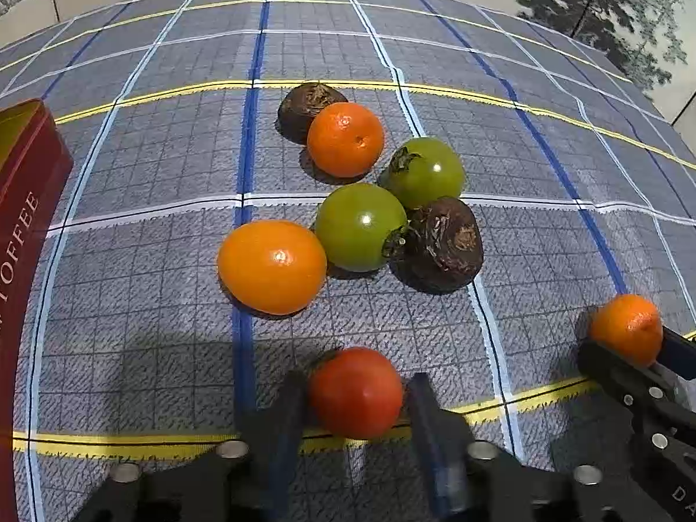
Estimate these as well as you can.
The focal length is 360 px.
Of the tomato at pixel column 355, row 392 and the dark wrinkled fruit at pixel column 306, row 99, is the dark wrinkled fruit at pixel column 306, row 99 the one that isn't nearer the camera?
yes
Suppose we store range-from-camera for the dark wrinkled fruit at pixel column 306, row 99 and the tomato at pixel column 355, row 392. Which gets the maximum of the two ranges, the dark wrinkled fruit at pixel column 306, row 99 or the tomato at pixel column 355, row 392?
the dark wrinkled fruit
